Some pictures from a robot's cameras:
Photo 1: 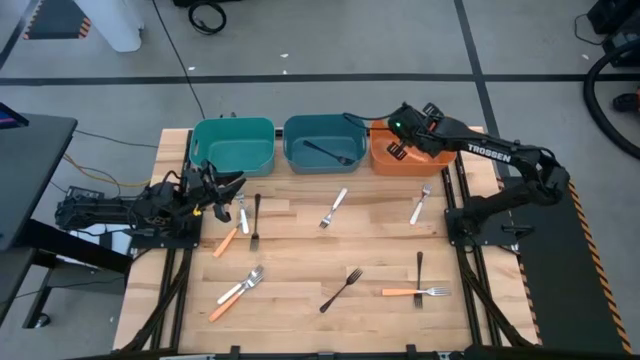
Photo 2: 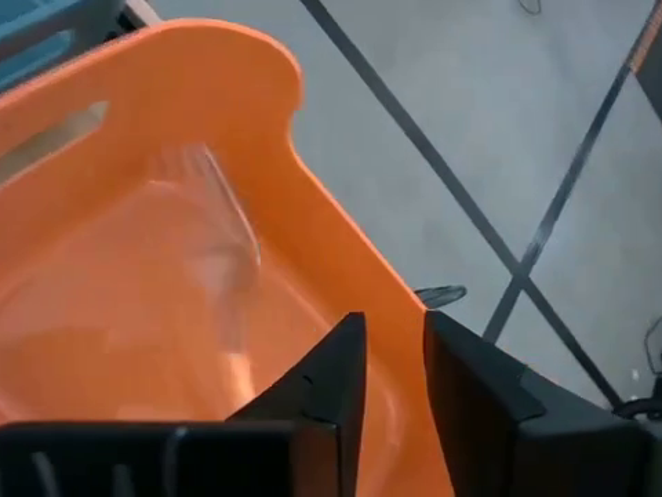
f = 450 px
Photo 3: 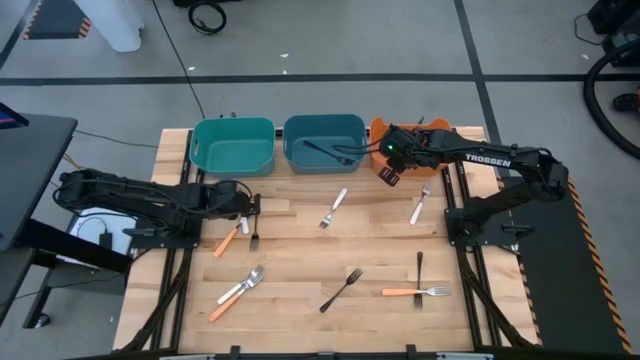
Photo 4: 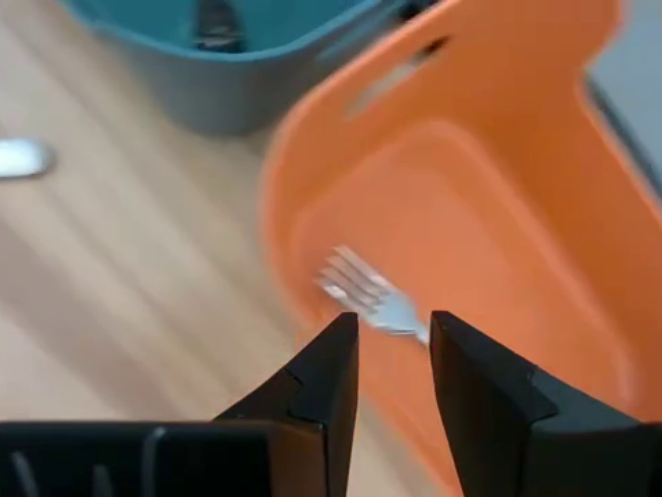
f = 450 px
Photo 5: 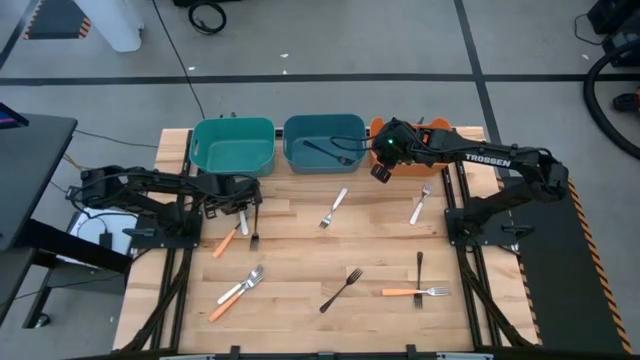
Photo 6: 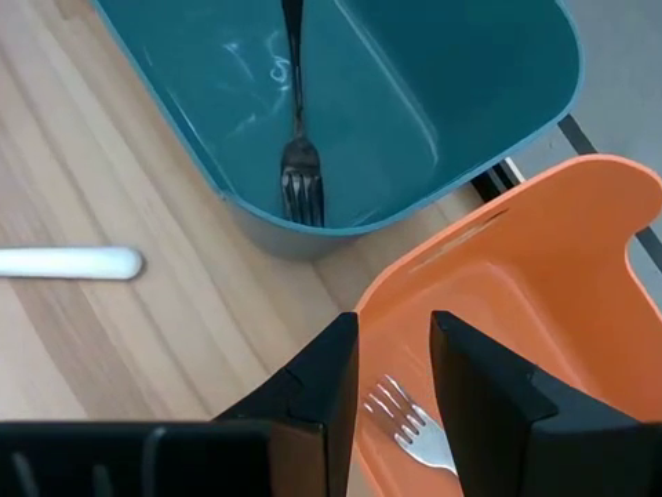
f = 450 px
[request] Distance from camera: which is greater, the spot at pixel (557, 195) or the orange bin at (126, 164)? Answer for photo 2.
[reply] spot at pixel (557, 195)
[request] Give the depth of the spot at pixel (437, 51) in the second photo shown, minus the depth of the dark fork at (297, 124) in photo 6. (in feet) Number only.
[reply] 4.5
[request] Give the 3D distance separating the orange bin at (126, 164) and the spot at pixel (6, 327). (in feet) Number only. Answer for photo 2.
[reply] 0.3
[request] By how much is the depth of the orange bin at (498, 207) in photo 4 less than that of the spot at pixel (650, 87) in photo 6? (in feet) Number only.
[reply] 4.0
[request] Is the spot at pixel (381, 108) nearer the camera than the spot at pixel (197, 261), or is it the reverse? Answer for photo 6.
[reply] spot at pixel (197, 261)
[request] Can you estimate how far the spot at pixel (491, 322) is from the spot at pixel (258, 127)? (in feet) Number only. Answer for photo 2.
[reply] 4.9
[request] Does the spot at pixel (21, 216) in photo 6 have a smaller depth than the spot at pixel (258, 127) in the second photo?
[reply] No.
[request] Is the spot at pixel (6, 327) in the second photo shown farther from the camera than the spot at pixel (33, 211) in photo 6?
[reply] No.
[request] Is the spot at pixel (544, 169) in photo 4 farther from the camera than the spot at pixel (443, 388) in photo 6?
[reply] Yes.
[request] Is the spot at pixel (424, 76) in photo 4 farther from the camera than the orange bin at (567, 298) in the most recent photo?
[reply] No.
